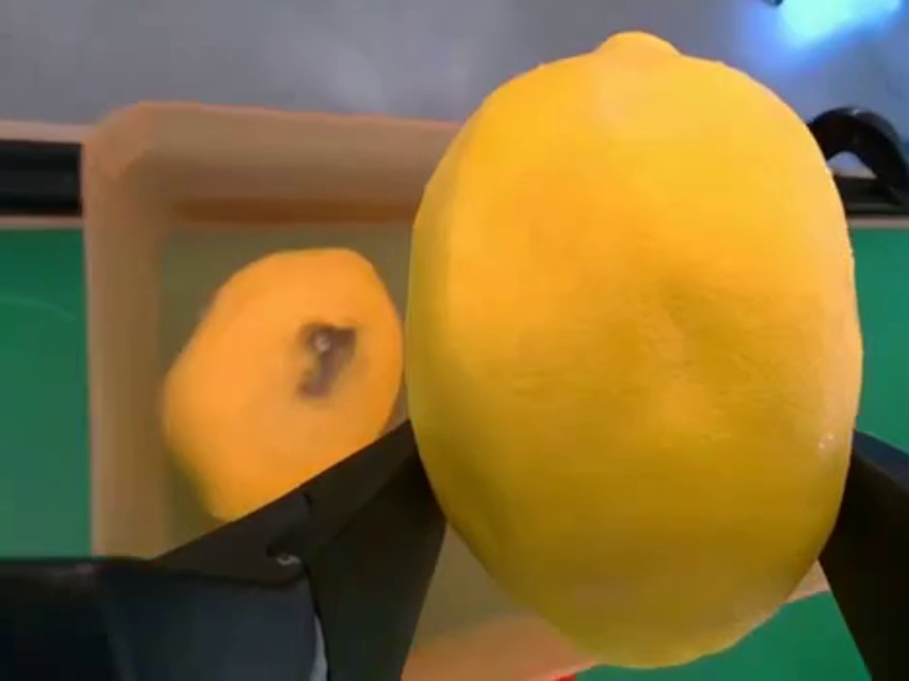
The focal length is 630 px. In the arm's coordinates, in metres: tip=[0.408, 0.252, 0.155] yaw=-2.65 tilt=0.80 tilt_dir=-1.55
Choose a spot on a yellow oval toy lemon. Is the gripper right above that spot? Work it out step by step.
Yellow oval toy lemon: pixel (632, 330)
Spot straight below the gripper: (608, 446)
Gap right in the picture ~ -0.018 m (measured in the arm's xy plane; from this camera angle, the point appears right of the landing spot)
Gap up in the picture ~ 0.006 m
Picture right, in the arm's axes = (cos(yaw), sin(yaw)) = (cos(-2.65), sin(-2.65)) = (-0.882, -0.472)
Picture up, in the arm's axes = (-sin(yaw), cos(yaw)) = (0.472, -0.882)
Move = gap right * picture right + gap up * picture up = -0.018 * (-0.882, -0.472) + 0.006 * (0.472, -0.882) = (0.019, 0.003) m
Target = tip + move = (0.408, 0.252) + (0.019, 0.003) = (0.427, 0.255) m
Distance to move = sqrt(0.019**2 + 0.003**2) = 0.019 m
Lined up (within 0.02 m)? 0.019 < 0.02, so yes
